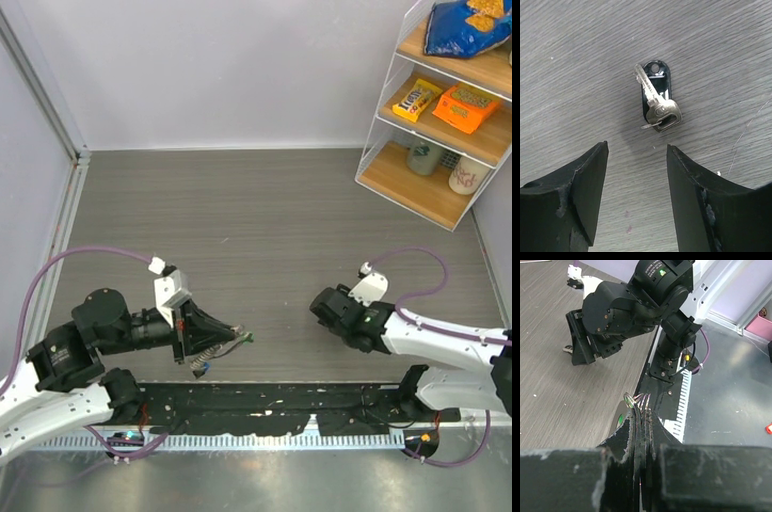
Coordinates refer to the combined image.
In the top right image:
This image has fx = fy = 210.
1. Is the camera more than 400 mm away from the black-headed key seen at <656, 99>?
No
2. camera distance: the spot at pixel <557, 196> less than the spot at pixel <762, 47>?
Yes
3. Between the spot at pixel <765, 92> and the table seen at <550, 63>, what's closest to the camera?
spot at pixel <765, 92>
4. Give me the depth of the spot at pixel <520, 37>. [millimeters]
167
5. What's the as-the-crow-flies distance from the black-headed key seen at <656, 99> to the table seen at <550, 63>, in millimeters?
94
